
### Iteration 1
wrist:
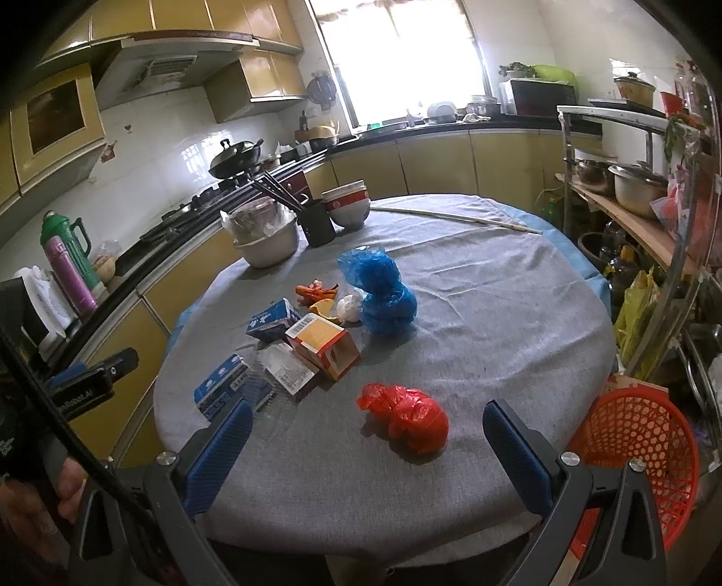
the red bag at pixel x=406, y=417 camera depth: 0.21 m
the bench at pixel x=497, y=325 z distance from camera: 0.32 m
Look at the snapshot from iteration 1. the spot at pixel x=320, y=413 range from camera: 0.30 m

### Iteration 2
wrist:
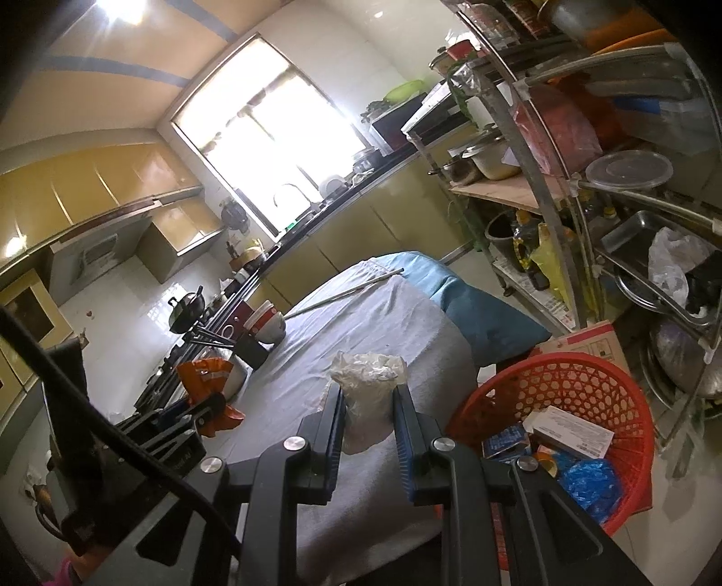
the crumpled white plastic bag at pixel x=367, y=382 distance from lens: 0.12 m
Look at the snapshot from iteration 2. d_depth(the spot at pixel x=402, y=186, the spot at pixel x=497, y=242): 0.66 m

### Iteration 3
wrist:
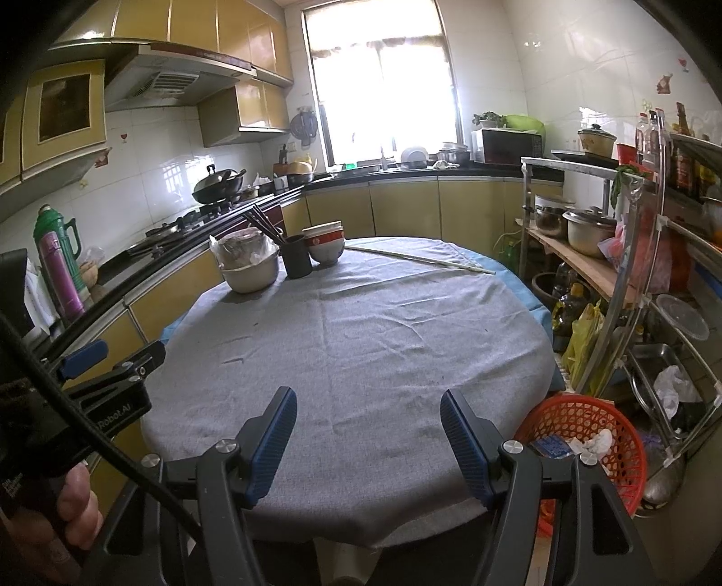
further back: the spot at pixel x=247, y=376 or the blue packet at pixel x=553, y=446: the spot at pixel x=247, y=376
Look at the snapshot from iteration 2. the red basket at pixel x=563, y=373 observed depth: 0.27 m
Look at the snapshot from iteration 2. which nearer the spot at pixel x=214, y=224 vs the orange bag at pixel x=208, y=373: the orange bag at pixel x=208, y=373
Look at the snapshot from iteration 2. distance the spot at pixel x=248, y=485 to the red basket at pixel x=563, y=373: 0.34 m
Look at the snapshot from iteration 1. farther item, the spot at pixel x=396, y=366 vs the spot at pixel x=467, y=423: the spot at pixel x=396, y=366
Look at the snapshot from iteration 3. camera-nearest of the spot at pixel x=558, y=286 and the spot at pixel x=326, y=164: the spot at pixel x=558, y=286
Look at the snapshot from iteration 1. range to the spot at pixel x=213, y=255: 0.79 m
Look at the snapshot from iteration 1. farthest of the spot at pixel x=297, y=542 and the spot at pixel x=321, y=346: the spot at pixel x=321, y=346
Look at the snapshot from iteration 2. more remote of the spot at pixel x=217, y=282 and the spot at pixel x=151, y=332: the spot at pixel x=217, y=282
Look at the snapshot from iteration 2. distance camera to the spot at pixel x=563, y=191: 0.37 m
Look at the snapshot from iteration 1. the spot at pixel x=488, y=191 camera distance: 1.40 m
